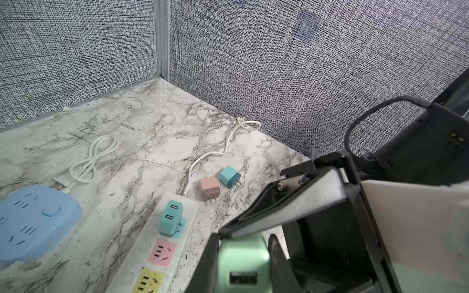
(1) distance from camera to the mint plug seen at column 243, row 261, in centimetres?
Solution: ~7.0 cm
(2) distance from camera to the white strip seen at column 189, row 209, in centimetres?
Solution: ~32.9 cm
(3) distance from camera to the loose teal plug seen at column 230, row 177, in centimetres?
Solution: ~42.0 cm
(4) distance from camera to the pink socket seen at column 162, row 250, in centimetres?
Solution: ~26.8 cm
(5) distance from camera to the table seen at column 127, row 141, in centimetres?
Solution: ~42.0 cm
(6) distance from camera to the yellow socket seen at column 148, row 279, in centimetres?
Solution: ~24.1 cm
